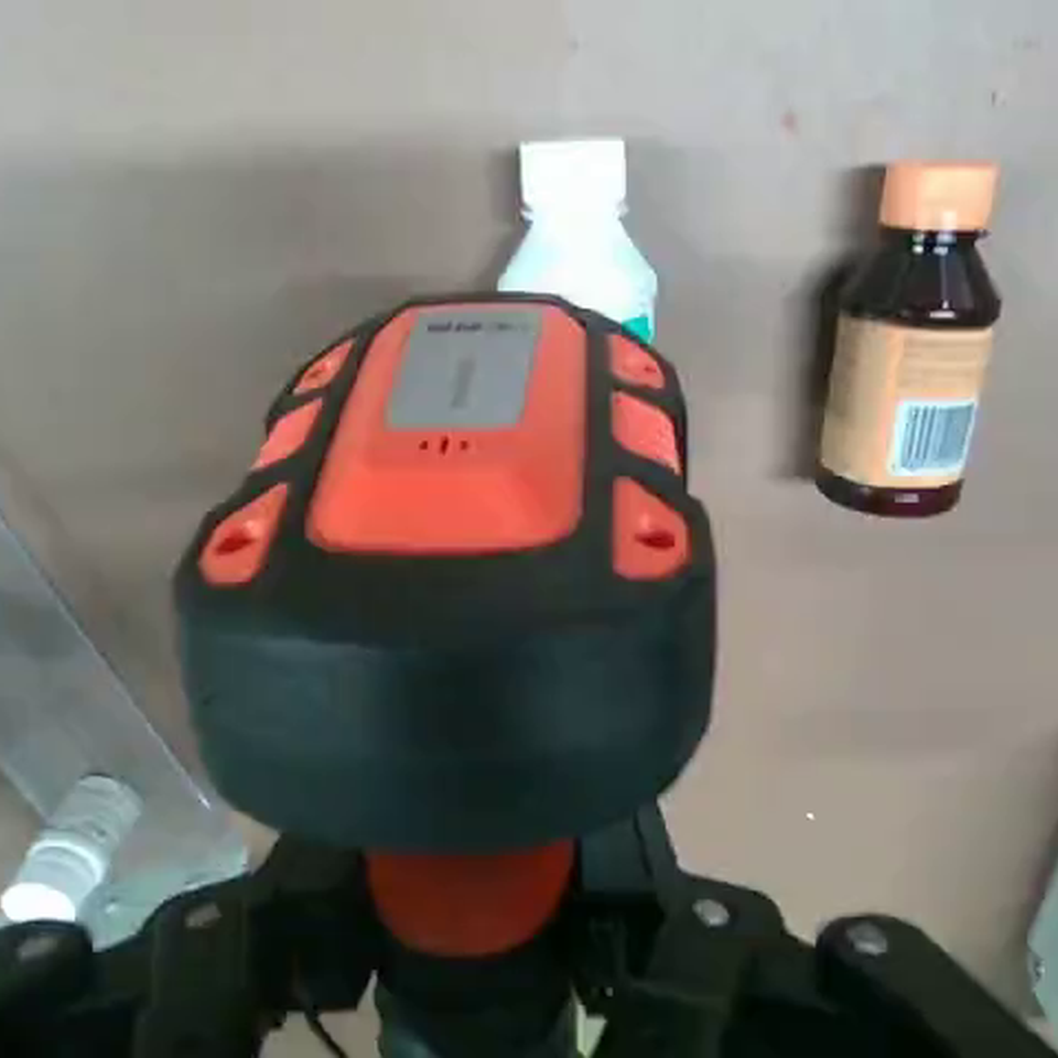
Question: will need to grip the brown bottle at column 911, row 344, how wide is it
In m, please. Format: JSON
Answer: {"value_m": 0.040}

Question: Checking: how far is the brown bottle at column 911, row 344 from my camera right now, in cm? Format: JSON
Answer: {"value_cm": 23.5}

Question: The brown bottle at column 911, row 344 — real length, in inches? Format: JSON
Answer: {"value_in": 3.8}

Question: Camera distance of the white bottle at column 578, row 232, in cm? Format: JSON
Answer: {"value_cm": 22.7}

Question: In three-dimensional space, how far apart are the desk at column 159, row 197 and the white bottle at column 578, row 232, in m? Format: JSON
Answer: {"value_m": 0.130}

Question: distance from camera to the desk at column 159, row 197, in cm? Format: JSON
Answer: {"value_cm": 25.6}

